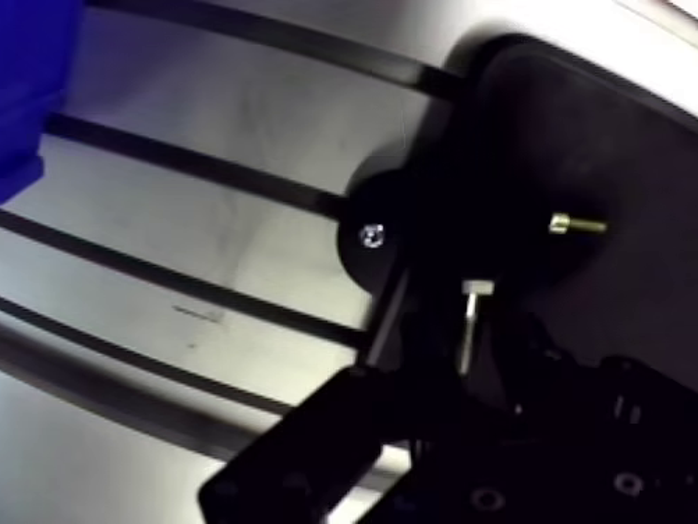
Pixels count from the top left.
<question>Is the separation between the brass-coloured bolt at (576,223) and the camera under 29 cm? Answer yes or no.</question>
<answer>yes</answer>
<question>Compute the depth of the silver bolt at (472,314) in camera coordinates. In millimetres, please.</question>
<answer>173</answer>
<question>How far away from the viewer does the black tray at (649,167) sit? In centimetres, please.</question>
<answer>15.2</answer>
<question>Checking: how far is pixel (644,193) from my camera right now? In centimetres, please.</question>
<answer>15.6</answer>
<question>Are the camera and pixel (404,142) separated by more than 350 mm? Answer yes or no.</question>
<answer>no</answer>
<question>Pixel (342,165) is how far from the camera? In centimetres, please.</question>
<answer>16.9</answer>
